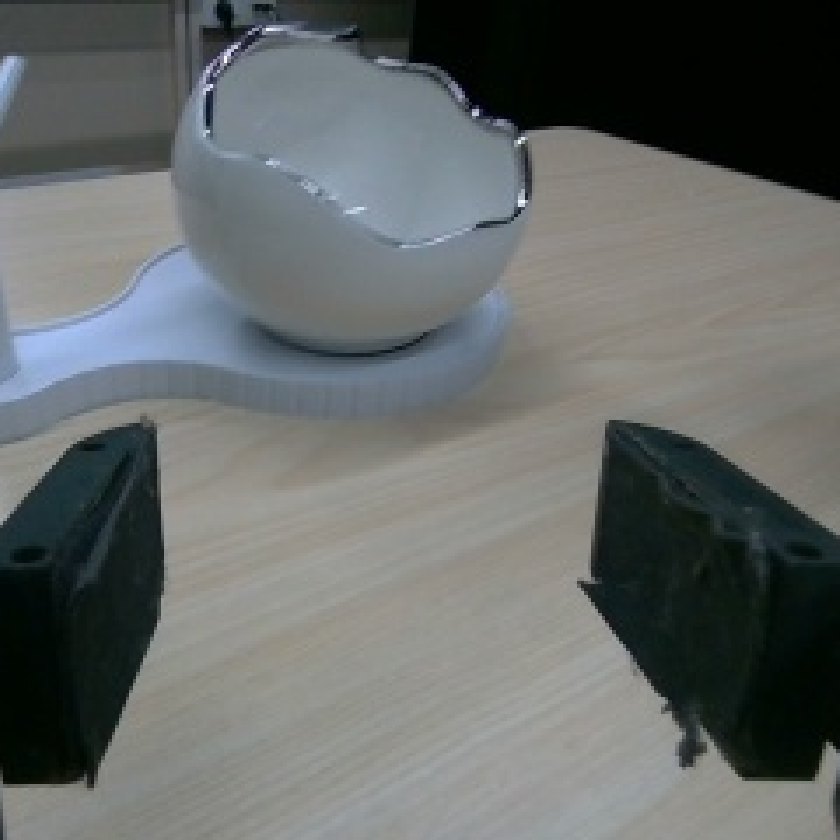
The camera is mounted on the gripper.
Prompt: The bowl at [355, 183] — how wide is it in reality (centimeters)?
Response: Approximately 11.9 centimeters.

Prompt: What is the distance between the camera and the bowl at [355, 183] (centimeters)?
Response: Approximately 33.6 centimeters.

